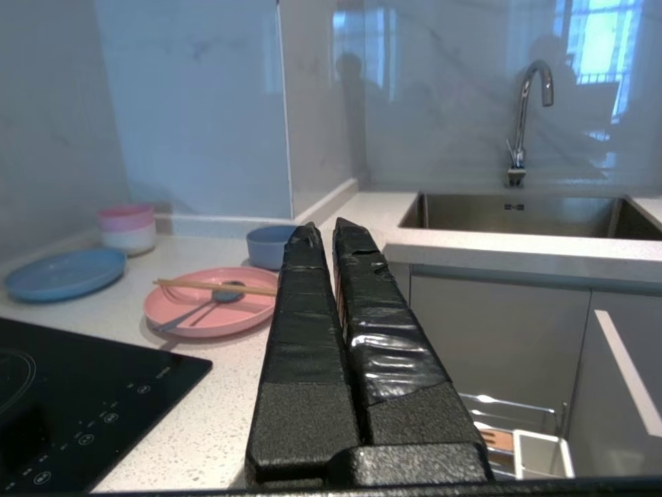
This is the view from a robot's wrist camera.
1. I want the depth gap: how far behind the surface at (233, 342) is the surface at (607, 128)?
The gap is 72.6 cm.
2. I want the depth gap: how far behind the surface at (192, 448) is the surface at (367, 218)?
The gap is 68.4 cm.
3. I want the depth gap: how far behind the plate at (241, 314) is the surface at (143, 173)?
The gap is 37.0 cm.
